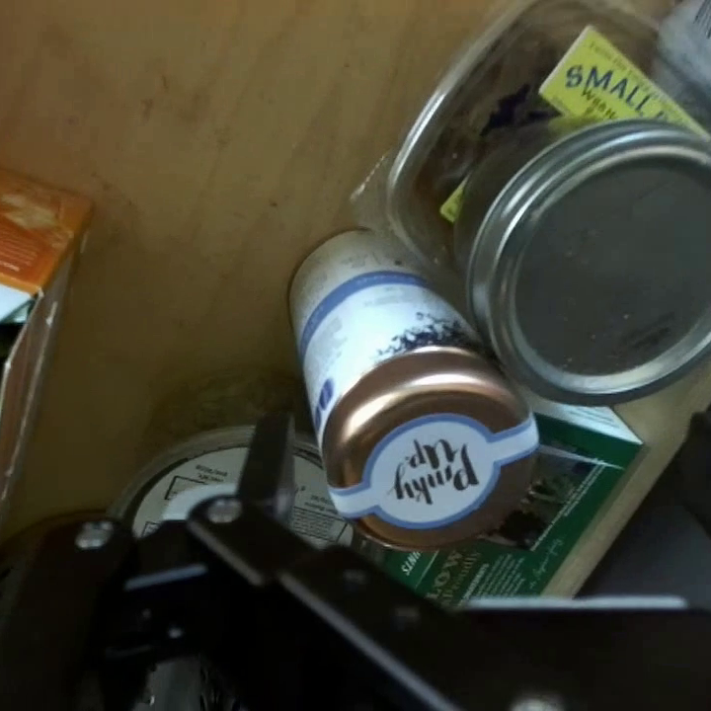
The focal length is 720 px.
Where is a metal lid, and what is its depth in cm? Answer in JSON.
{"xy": [621, 223], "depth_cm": 20.7}
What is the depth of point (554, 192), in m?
0.198
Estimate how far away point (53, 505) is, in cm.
36.8
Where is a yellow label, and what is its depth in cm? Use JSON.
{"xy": [599, 90], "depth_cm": 24.9}
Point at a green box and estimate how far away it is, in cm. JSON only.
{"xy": [591, 445], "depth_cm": 29.4}
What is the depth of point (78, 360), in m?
0.332
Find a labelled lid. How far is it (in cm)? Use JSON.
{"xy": [428, 437], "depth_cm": 21.3}
